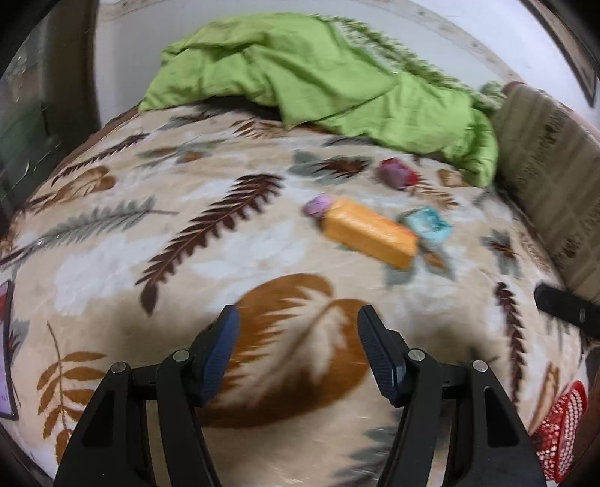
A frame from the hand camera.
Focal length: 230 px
I'd like the distance from the camera to the point at [243, 227]. Reply in plain English. Answer: Looks like 23.2 centimeters.
Find the distance between the point at [441, 118] and the camera. Reply in plain English. Answer: That's 46.7 centimeters.
camera to the point at [330, 82] distance pls
Reply in plain English. Answer: Close to 40.8 centimeters.
Measure the straight-line distance from the point at [381, 205] to the point at [299, 145]. Reply in plain English. Answer: Approximately 19.8 centimeters.
does the point at [351, 184] sit closer to the lens than the point at [154, 284] does
Return a boolean. Answer: False
Please tell me the depth of the point at [381, 205] as seen from the camera. Reply in plain English. Answer: Estimated at 31.3 centimeters.
In this picture, how far from the camera is the point at [299, 145]? Reply in plain English. Answer: Around 40.1 centimeters.
